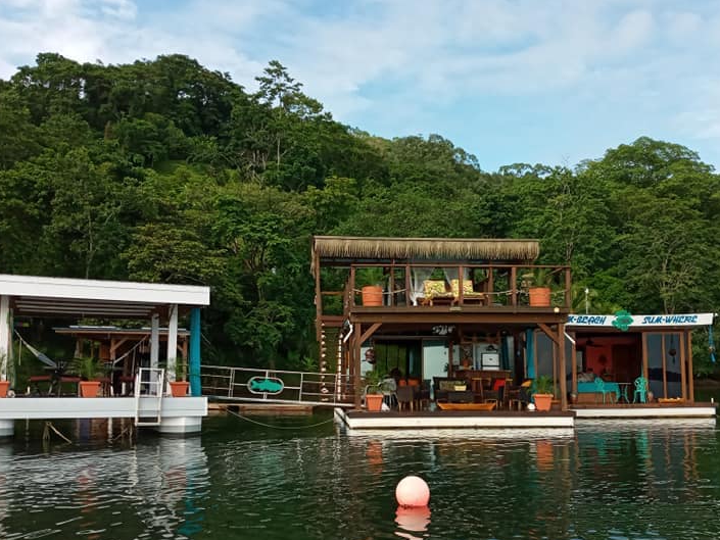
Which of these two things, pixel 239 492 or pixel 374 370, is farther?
pixel 374 370

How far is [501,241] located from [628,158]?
5379 cm

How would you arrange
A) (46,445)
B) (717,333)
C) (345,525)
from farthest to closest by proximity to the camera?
(717,333)
(46,445)
(345,525)

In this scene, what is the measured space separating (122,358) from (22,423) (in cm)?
366

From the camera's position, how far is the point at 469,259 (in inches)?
858

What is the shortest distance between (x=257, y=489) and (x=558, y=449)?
7.31 m

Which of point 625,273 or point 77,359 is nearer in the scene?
point 77,359

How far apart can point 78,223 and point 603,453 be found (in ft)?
81.2

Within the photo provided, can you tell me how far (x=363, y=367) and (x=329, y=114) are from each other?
41.4m

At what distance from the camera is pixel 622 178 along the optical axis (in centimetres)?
6605

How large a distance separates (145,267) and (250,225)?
17.5 feet

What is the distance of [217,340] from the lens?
33900mm

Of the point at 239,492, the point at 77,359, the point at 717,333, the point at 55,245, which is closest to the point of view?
the point at 239,492

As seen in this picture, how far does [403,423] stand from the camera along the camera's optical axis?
19.4 metres

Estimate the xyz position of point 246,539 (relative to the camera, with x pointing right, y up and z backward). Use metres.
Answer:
(-1.28, -3.05, -7.96)

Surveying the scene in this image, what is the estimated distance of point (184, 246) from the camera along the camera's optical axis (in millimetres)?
30726

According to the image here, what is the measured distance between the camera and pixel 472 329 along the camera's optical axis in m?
25.4

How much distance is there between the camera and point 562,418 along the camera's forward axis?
1936cm

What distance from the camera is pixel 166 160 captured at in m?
65.6

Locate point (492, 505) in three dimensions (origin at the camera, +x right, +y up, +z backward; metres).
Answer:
(1.82, -3.23, -9.50)

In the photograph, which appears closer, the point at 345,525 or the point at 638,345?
the point at 345,525

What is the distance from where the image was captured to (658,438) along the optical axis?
56.8 ft

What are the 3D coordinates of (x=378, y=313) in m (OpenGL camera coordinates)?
(0.53, -1.25, -20.06)
